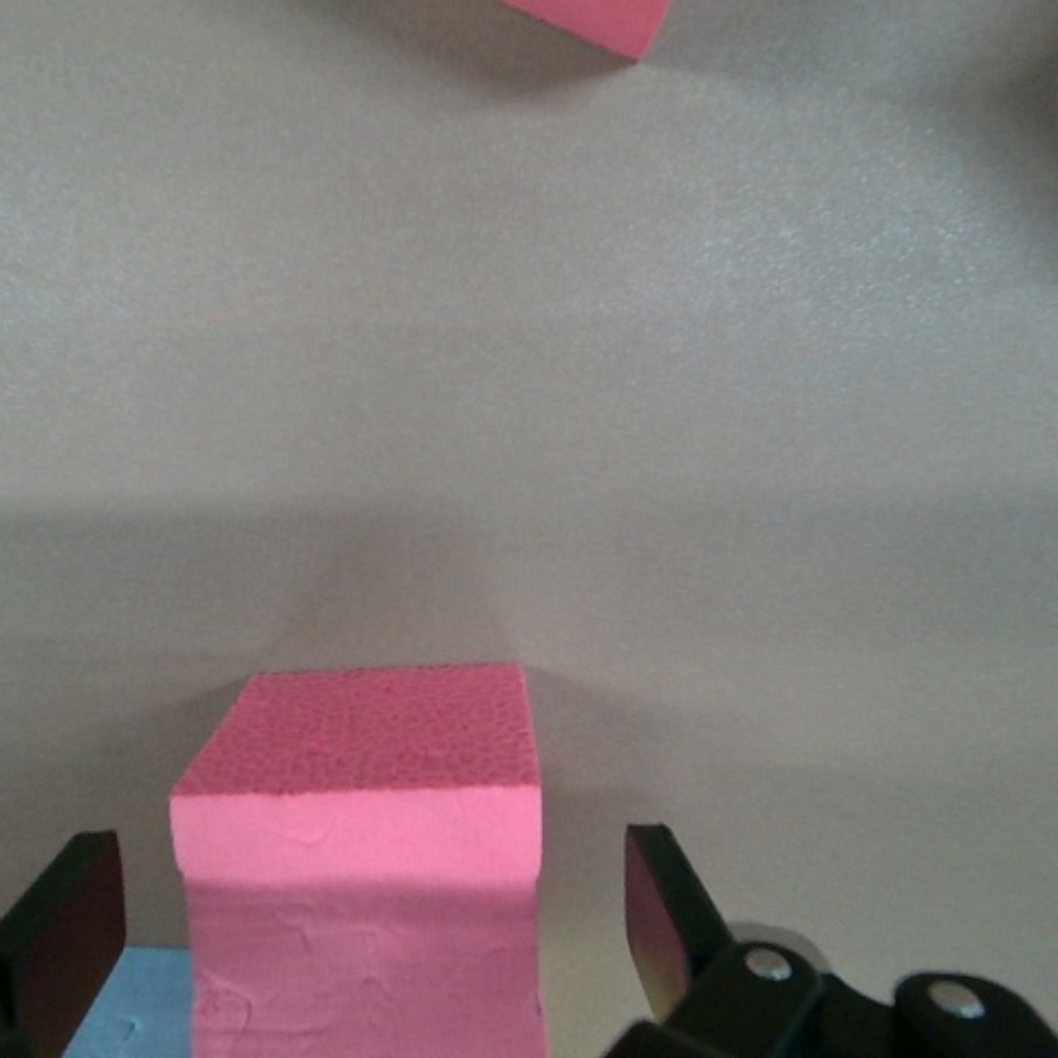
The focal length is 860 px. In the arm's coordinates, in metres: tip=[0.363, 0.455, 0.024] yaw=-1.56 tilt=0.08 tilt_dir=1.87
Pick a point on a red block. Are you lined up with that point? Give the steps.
Red block: at (366, 851)
Where the gripper would land: (374, 843)
Gap right in the image ≈ 0.004 m
Gap up in the image ≈ 0.016 m
Image right, in the arm's axes = (cos(yaw), sin(yaw)) = (cos(-1.56), sin(-1.56)) = (0.011, -1.000)
Image up, in the arm's axes = (-sin(yaw), cos(yaw)) = (1.000, 0.011)
Move = gap right × image right + gap up × image up = 0.004 × (0.011, -1.000) + 0.016 × (1.000, 0.011) = (0.016, -0.004) m
Goal = tip + move = (0.363, 0.455) + (0.016, -0.004) = (0.379, 0.451) m
Length of the move = √(0.016² + (-0.004)²) = 0.016 m
Lined up (within 0.02 m)? 0.016 < 0.02, so yes
